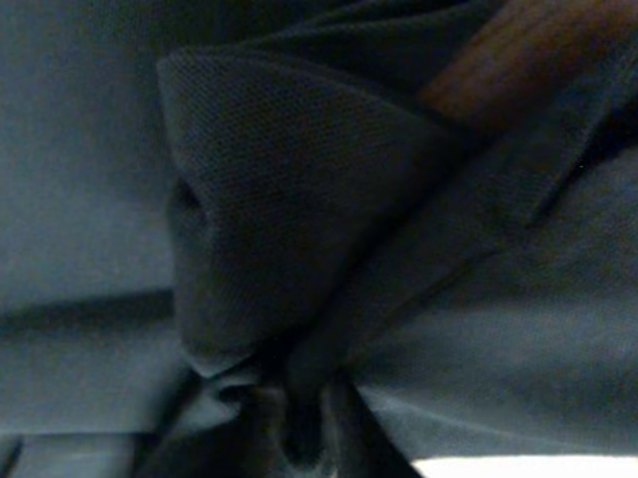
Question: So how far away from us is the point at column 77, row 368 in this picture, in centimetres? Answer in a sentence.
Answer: The range from the camera to the point at column 77, row 368 is 14.0 centimetres.

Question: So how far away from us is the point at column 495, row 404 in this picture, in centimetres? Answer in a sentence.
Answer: The range from the camera to the point at column 495, row 404 is 11.6 centimetres.

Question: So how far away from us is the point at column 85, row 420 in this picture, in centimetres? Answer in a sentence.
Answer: The range from the camera to the point at column 85, row 420 is 14.7 centimetres.

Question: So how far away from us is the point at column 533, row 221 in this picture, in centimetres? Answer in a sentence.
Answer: The range from the camera to the point at column 533, row 221 is 9.7 centimetres.

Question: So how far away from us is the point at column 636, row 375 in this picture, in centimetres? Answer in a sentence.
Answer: The range from the camera to the point at column 636, row 375 is 11.3 centimetres.

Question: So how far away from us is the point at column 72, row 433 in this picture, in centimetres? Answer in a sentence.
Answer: The range from the camera to the point at column 72, row 433 is 15.3 centimetres.

